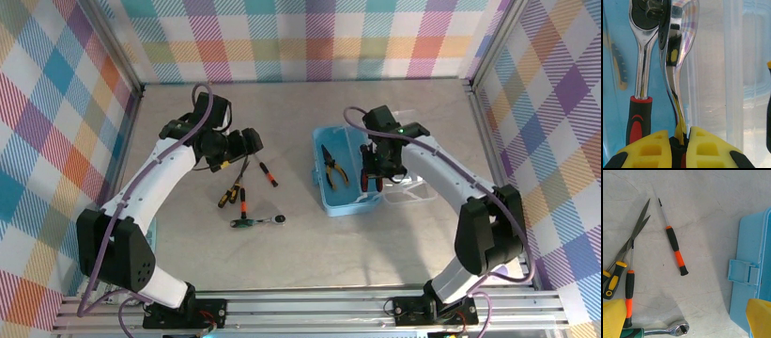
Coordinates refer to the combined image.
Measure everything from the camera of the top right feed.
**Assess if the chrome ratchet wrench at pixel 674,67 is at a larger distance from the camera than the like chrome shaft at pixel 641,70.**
No.

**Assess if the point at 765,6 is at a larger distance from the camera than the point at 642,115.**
Yes.

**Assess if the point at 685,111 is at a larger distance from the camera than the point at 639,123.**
Yes.

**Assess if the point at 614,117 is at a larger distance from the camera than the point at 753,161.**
No.

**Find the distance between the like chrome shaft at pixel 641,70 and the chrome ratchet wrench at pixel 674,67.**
approx 0.035 metres

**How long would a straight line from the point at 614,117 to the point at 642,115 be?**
Somewhere around 0.111 metres.

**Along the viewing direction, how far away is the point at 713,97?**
It's about 0.198 metres away.

